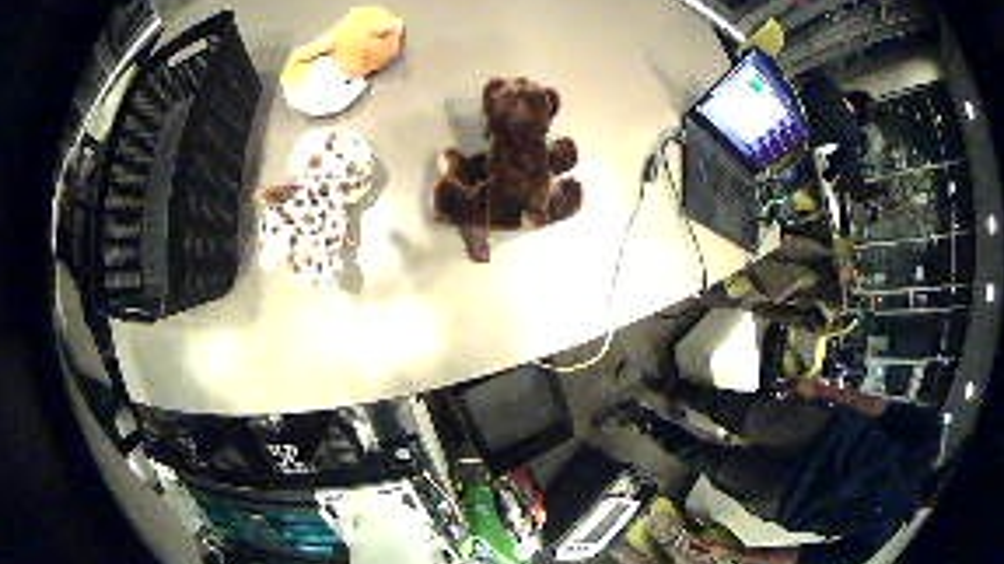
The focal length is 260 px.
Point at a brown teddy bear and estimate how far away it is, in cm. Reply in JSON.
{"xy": [508, 159], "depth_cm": 27.1}
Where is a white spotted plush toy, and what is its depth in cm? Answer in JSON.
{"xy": [316, 208], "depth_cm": 20.7}
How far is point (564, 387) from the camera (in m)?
1.11
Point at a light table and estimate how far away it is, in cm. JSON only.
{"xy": [596, 43], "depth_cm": 44.4}
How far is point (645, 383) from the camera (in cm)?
121.3
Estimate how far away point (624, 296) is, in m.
0.41
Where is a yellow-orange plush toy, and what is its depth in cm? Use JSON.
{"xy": [344, 57], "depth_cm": 22.6}
